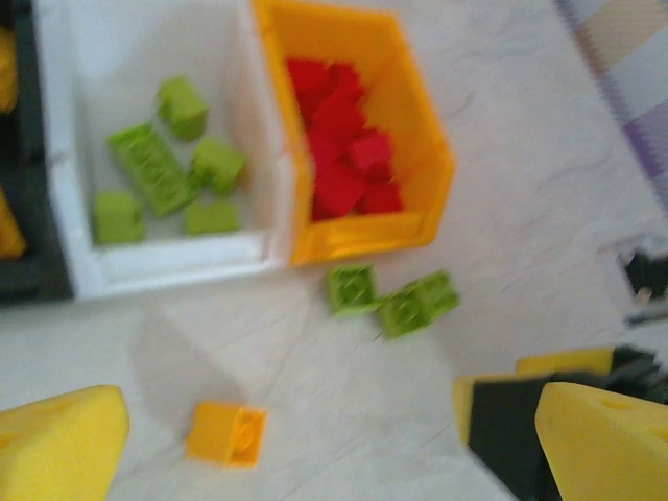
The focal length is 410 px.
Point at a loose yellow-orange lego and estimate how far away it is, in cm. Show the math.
Pixel: (227, 432)
Edge pixels: (191, 427), (262, 441)
Size in the image = √((262 − 191)² + (441 − 427)²) = 72 px
Physical size ≈ 4.2 cm
Distance from the camera = focal length × physical size ÷ size in the image = 410 × 4.2 ÷ 72 = 23.9 cm
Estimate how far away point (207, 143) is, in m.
0.274
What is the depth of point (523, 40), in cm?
52.9
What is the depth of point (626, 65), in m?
0.593
